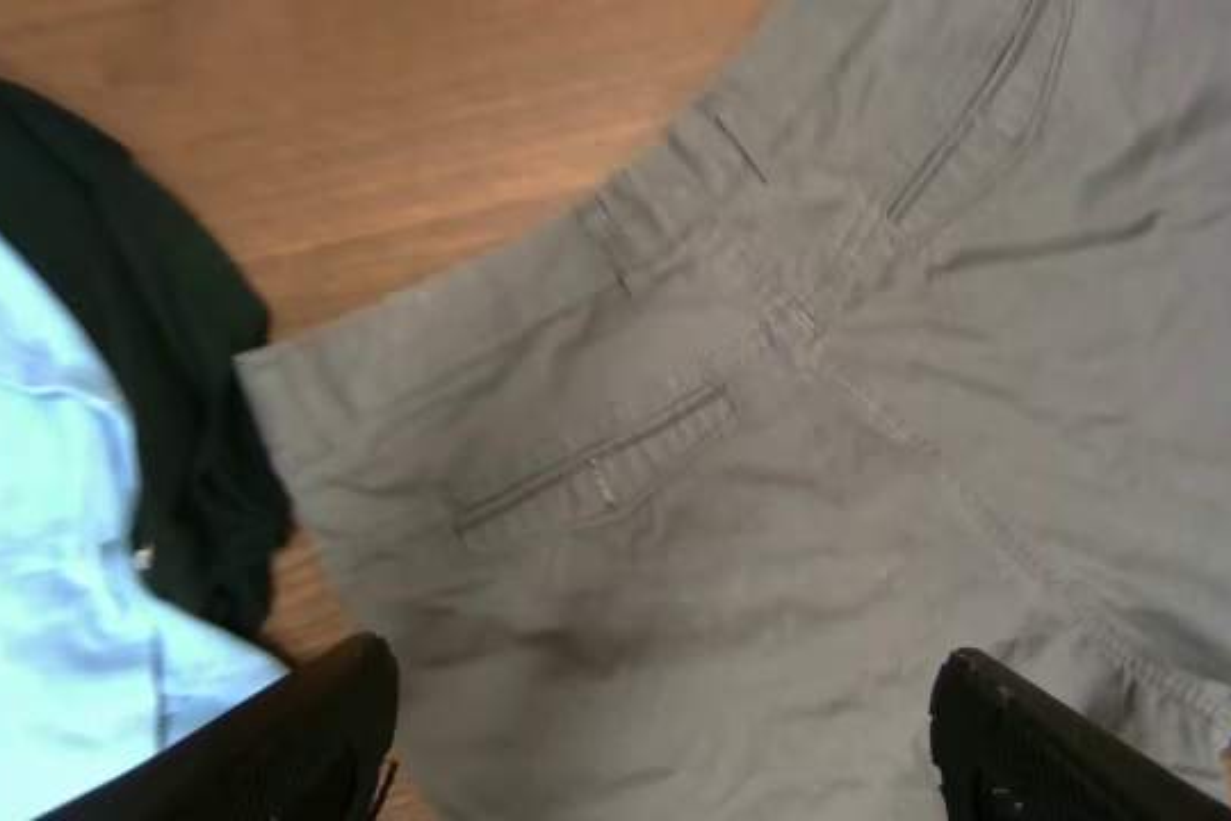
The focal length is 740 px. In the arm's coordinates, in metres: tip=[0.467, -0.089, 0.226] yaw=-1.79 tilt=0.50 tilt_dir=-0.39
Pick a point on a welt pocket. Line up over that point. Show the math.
Welt pocket: pixel (600, 466)
Going straight down, the gripper lands at: (619, 506)
Offset right in the picture: about -0.009 m
Offset up in the picture: about 0.017 m
Picture right, in the arm's axes = (cos(yaw), sin(yaw)) = (cos(-1.79), sin(-1.79)) = (-0.217, -0.976)
Picture up, in the arm's axes = (-sin(yaw), cos(yaw)) = (0.976, -0.217)
Move = offset right * picture right + offset up * picture up = -0.009 * (-0.217, -0.976) + 0.017 * (0.976, -0.217) = (0.019, 0.005) m
Goal = tip + move = (0.467, -0.089) + (0.019, 0.005) = (0.486, -0.084) m
Length of the move = sqrt(0.019^2 + 0.005^2) = 0.01965 m
Lined up already (within 0.02 m)? 0.01965 < 0.02, so yes
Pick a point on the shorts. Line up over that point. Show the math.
Shorts: pixel (853, 457)
Going straight down, the gripper lands at: (619, 506)
Offset right in the picture: about 0.106 m
Offset up in the picture: about 0.023 m
Picture right, in the arm's axes = (cos(yaw), sin(yaw)) = (cos(-1.79), sin(-1.79)) = (-0.217, -0.976)
Picture up, in the arm's axes = (-sin(yaw), cos(yaw)) = (0.976, -0.217)
Move = offset right * picture right + offset up * picture up = 0.106 * (-0.217, -0.976) + 0.023 * (0.976, -0.217) = (-0.001, -0.108) m
Goal = tip + move = (0.467, -0.089) + (-0.001, -0.108) = (0.466, -0.197) m
Length of the move = sqrt((-0.001)^2 + (-0.108)^2) = 0.108 m
Lined up already (within 0.02 m)? 0.108 >= 0.02, so no
